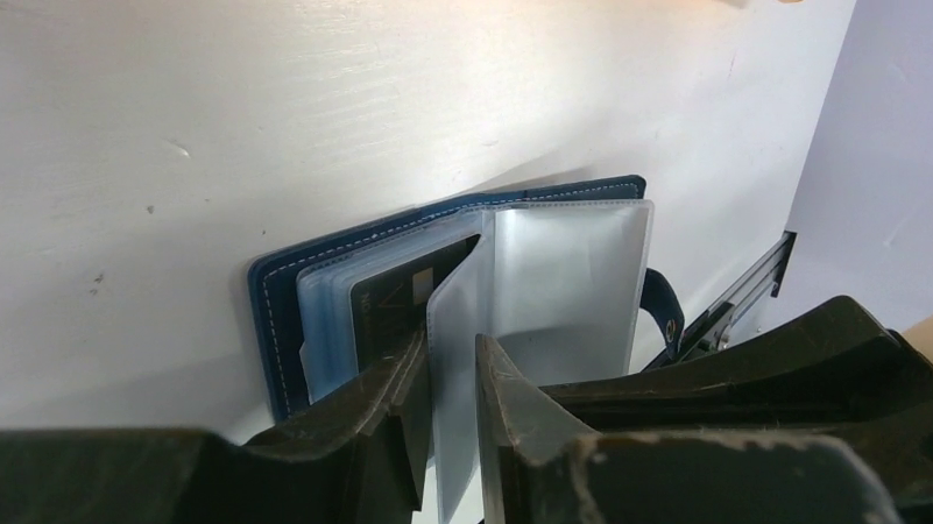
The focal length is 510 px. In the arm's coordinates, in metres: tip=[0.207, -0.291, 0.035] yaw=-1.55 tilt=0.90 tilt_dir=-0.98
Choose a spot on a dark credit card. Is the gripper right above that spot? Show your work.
Dark credit card: pixel (390, 296)
Spot straight below the gripper: (452, 341)
Error right in the image ≈ -0.011 m
Error up in the image ≈ 0.013 m
Image right, in the arm's axes = (cos(yaw), sin(yaw)) = (cos(-1.55), sin(-1.55)) = (0.021, -1.000)
Image up, in the arm's axes = (-sin(yaw), cos(yaw)) = (1.000, 0.021)
Move = error right * image right + error up * image up = -0.011 * (0.021, -1.000) + 0.013 * (1.000, 0.021) = (0.013, 0.011) m
Goal = tip + move = (0.207, -0.291) + (0.013, 0.011) = (0.220, -0.280) m
Length of the move = sqrt(0.013^2 + 0.011^2) = 0.017 m
Lined up (within 0.02 m)? 0.017 < 0.02, so yes
